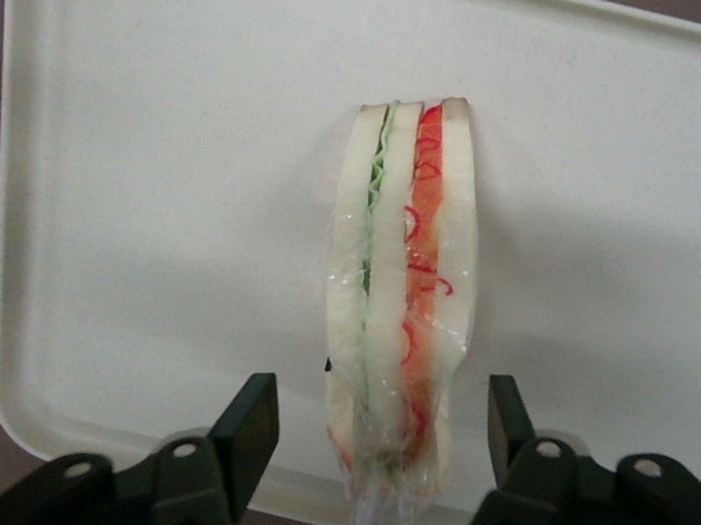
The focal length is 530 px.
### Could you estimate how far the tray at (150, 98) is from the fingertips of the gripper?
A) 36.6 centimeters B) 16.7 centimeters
B) 16.7 centimeters

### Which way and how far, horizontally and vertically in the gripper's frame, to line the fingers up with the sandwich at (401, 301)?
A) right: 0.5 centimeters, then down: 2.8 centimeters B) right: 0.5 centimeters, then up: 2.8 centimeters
B) right: 0.5 centimeters, then up: 2.8 centimeters

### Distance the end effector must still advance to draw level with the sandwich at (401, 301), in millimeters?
7 millimeters

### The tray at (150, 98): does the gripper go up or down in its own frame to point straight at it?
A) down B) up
B) up

